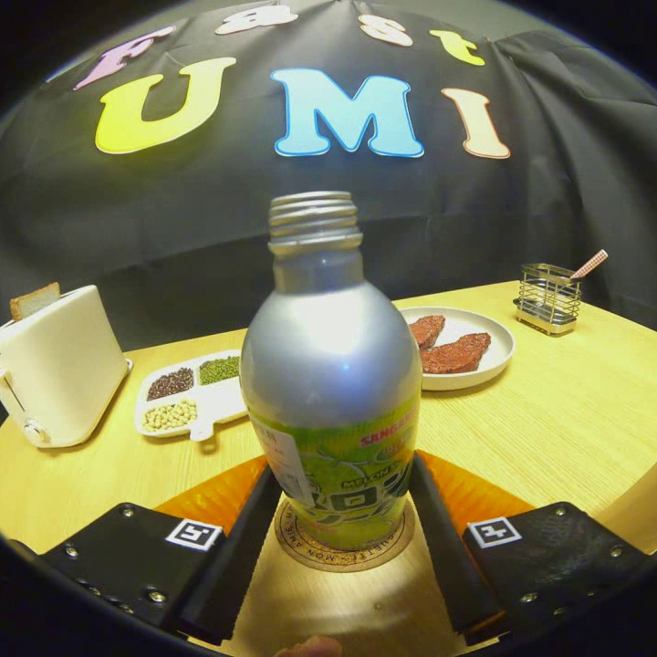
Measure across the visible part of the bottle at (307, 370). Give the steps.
True size ≈ 5.5 cm
Edge pixels: (240, 370), (421, 370)
Size in the image = 421 − 240 = 181 px
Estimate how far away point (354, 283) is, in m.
0.088
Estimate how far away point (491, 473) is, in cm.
17.9
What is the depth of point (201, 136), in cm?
38.2
